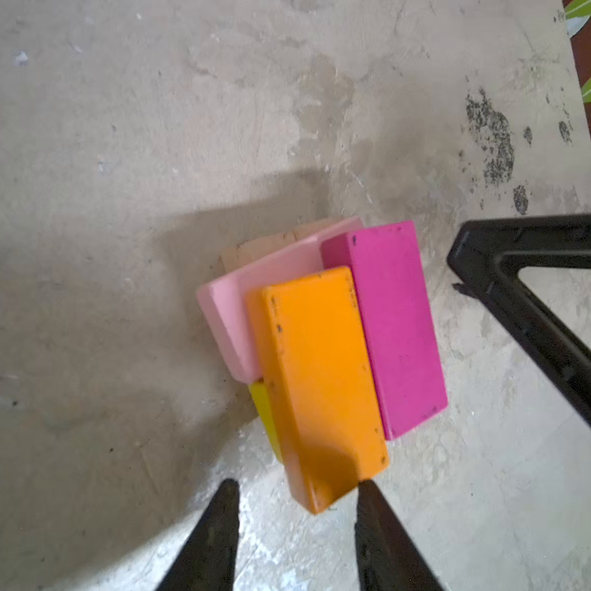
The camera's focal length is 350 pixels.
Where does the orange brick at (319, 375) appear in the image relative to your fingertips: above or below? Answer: above
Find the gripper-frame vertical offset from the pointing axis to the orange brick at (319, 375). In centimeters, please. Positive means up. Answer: 3.0
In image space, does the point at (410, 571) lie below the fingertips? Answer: yes
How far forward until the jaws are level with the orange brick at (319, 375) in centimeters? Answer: 1.4
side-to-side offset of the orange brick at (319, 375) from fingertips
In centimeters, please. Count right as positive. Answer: 0.7
